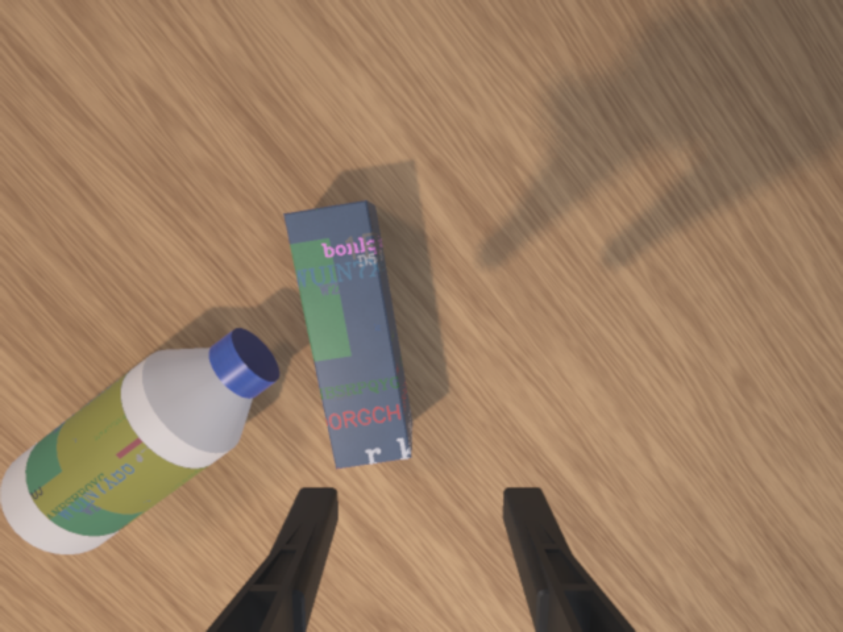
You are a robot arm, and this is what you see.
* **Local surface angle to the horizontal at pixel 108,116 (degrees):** 0°
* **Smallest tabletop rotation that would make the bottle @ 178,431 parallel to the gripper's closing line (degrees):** 36°
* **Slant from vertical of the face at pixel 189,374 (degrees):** 44°
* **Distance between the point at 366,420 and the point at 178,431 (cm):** 8 cm
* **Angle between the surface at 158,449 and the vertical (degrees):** 75°
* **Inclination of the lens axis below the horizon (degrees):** 80°
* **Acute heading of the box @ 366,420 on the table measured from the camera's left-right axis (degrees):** 81°
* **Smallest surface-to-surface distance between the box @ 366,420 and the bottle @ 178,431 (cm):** 2 cm
